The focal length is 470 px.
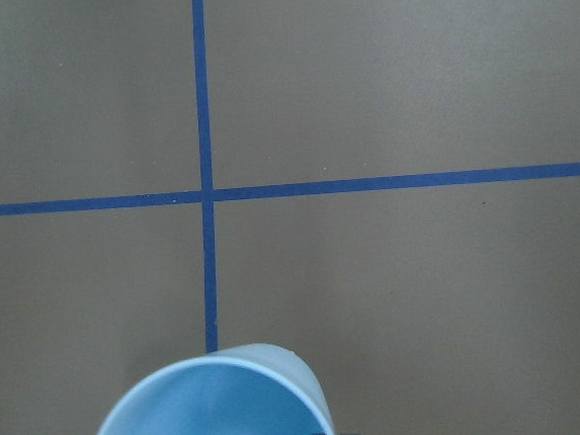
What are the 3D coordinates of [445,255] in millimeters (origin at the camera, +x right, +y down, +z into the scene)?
(118, 29, 354)

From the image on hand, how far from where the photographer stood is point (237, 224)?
1.251 feet

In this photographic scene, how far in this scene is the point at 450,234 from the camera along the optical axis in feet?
1.16

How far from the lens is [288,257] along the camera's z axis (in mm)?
373

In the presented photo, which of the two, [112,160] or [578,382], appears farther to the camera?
[112,160]

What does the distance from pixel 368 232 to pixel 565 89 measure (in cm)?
18.3

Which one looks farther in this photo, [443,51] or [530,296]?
[443,51]

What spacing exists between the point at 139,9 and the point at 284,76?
14.7cm

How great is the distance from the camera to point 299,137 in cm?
37.8

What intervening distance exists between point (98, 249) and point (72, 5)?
0.730 feet

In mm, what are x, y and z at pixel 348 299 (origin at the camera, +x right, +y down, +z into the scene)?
(46, 64, 363)

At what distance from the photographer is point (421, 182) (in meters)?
0.36

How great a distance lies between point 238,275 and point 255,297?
23mm

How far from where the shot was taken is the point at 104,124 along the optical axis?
0.41 meters

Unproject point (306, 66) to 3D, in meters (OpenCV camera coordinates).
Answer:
(0.013, -0.125, 0.382)

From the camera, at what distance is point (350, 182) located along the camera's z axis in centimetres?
36.9

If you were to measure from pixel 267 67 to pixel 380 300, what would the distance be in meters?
0.21

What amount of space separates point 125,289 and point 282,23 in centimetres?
25.9

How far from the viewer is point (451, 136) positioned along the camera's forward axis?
0.36 m

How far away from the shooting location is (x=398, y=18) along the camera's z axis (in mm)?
372

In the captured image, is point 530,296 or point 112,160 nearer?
point 530,296
